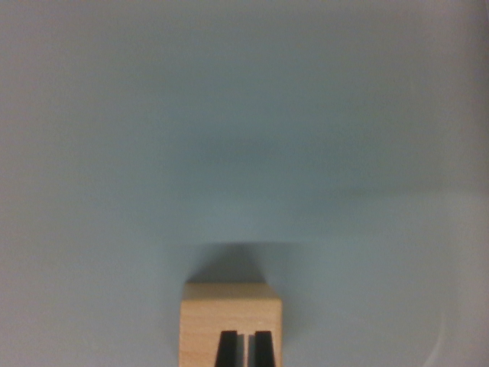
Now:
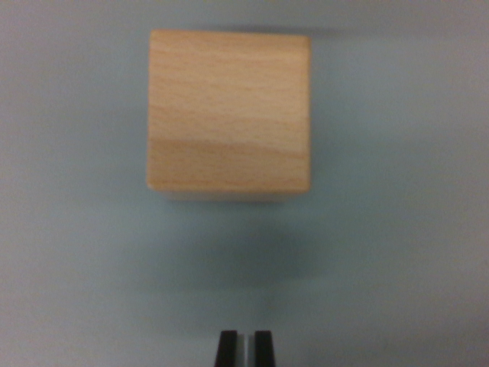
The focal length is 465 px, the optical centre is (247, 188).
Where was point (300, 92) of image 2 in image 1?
[275, 336]
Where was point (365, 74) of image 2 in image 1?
[322, 276]
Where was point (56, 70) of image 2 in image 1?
[107, 286]
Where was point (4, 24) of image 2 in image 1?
[71, 255]
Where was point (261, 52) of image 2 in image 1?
[251, 312]
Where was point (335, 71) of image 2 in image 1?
[301, 275]
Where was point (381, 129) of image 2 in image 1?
[333, 315]
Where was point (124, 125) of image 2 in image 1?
[154, 321]
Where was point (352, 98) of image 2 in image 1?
[313, 294]
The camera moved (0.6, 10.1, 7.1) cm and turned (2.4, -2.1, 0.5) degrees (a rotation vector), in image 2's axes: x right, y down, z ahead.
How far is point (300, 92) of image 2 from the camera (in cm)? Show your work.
Match in image 1: (275, 336)
Lens distortion: small
Without the rotation = (275, 336) rotated by (-2.4, 2.1, -0.5) degrees = (294, 358)
Disparity in y = 358 - 92 = 266 px
Pixels from centre = 358 - 188 = 170 px
Depth = (focal length * move down - pixels from centre * move ahead) / disparity = (465 * 10.1 - 170 * 7.1) / 266 = (4696.5 - 1207) / 266 = 3489.5 / 266 = 13.1 cm
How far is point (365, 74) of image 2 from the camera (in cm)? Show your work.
Match in image 1: (322, 276)
Lens distortion: small
Without the rotation = (322, 276) rotated by (-2.4, 2.1, -0.5) degrees = (341, 296)
Disparity in y = 296 - 74 = 222 px
Pixels from centre = 296 - 188 = 108 px
Depth = (focal length * move down - pixels from centre * move ahead) / disparity = (465 * 10.1 - 108 * 7.1) / 222 = (4696.5 - 766.8) / 222 = 3929.7 / 222 = 17.7 cm
